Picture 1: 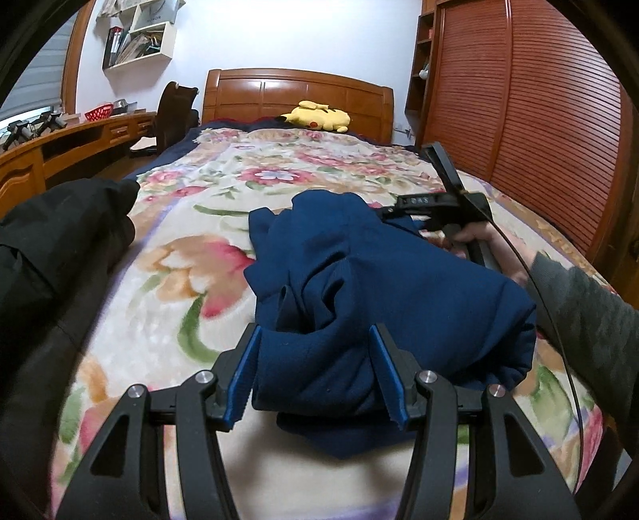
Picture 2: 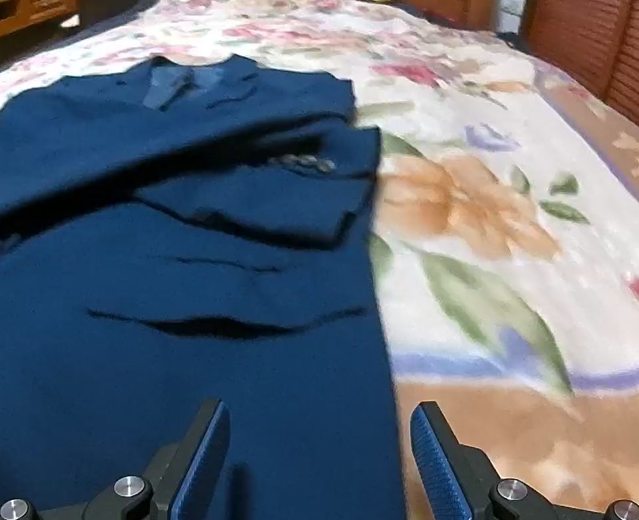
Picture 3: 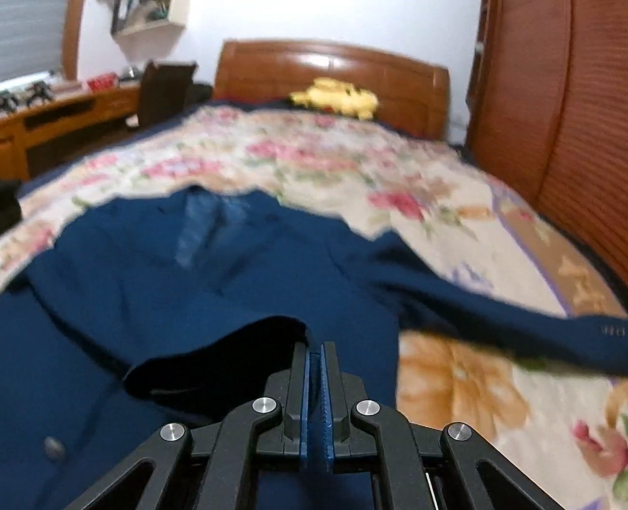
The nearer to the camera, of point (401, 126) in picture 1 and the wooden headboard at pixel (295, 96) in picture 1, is the wooden headboard at pixel (295, 96) in picture 1.
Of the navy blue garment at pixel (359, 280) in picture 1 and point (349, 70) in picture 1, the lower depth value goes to the navy blue garment at pixel (359, 280) in picture 1.
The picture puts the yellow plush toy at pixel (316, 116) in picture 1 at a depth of 139 cm.
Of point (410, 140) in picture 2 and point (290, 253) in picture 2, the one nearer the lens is point (290, 253) in picture 2.
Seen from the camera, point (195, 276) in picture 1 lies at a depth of 25 cm.
